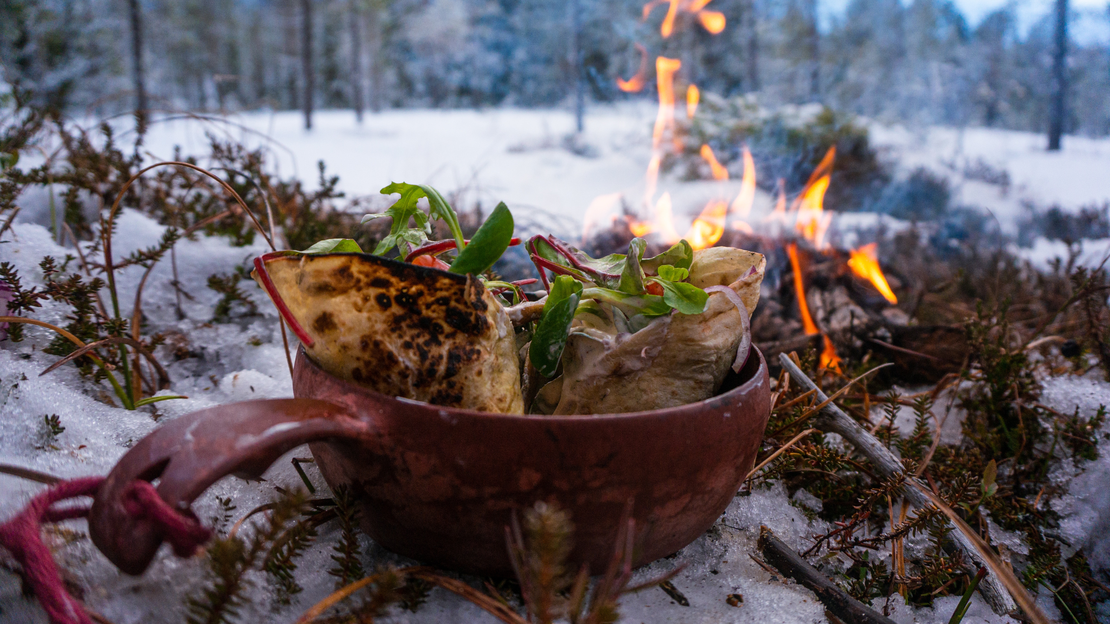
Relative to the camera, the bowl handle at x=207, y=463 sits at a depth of 165 mm.
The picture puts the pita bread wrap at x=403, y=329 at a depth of 201 mm.
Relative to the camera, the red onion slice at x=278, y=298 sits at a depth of 208 mm.
